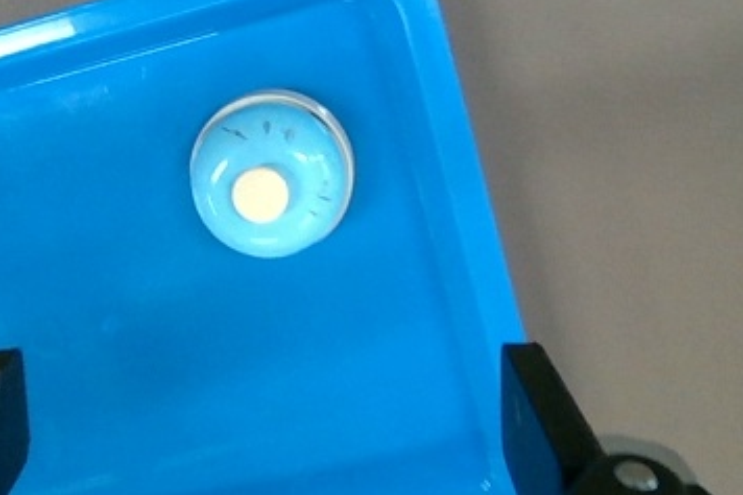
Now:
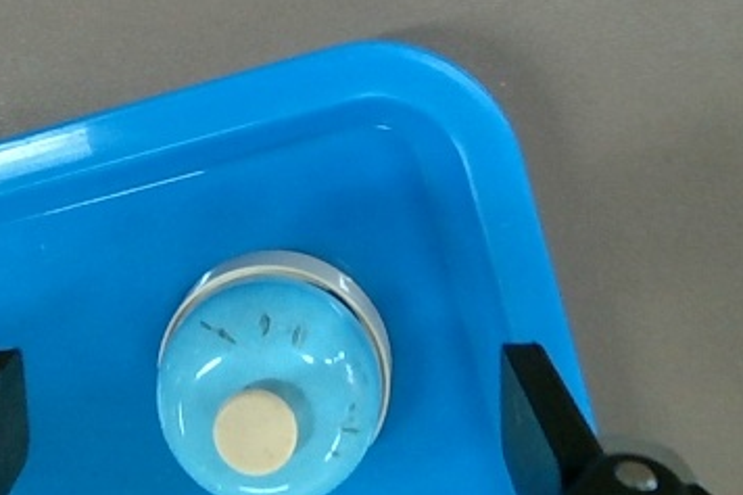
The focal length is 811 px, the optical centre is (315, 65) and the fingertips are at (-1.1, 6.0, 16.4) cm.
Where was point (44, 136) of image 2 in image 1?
[102, 4]
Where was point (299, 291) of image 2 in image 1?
[290, 109]
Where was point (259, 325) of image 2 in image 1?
[263, 128]
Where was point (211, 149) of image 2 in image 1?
[226, 13]
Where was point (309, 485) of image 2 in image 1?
[295, 235]
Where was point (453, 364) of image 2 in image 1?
[397, 169]
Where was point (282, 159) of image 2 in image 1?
[278, 24]
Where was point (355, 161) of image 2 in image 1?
[329, 27]
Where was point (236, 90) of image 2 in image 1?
out of view
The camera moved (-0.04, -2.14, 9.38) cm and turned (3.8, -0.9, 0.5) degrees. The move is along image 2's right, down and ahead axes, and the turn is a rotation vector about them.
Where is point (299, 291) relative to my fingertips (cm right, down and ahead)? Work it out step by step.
In image 1: (290, 109)
Lens distortion: small
Corrected for the turn = (290, 109) rotated by (-3.8, 0.9, -0.5) degrees = (303, 163)
Parallax in y = 163 - 291 = -128 px
Pixels from centre = 163 - 65 = 98 px
Depth = (focal length * move down - pixels from centre * move ahead) / parallax = (811 * (-2.14) - 98 * 9.38) / (-128) = (-1735.54 - 919.24) / (-128) = -2654.78 / (-128) = 20.7 cm
Right of the camera = (x - centre x) * depth / focal length = (299 - 315) * 20.7 / 811 = -0.4 cm
Down from the camera = (y - centre y) * depth / focal length = (291 - 65) * 20.7 / 811 = 5.8 cm
From the fingertips = (right, down, depth) - fingertips = (-0.4, 5.8, 20.7) - (-1.1, 6.0, 16.4) = (0.7, -0.2, 4.3) cm
Between the fingers? no
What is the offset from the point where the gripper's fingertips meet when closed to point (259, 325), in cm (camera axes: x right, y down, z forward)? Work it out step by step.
In image 1: (263, 128)
Lens distortion: small
Corrected for the turn = (263, 128) rotated by (-3.8, 0.9, -0.5) degrees = (276, 183)
Parallax in y = 183 - 325 = -142 px
Pixels from centre = 183 - 65 = 118 px
Depth = (focal length * move down - pixels from centre * move ahead) / parallax = (811 * (-2.14) - 118 * 9.38) / (-142) = (-1735.54 - 1106.84) / (-142) = -2842.38 / (-142) = 20.0 cm
Right of the camera = (x - centre x) * depth / focal length = (259 - 315) * 20.0 / 811 = -1.4 cm
Down from the camera = (y - centre y) * depth / focal length = (325 - 65) * 20.0 / 811 = 6.4 cm
From the fingertips = (right, down, depth) - fingertips = (-1.4, 6.4, 20.0) - (-1.1, 6.0, 16.4) = (-0.3, 0.4, 3.6) cm
Between the fingers? no
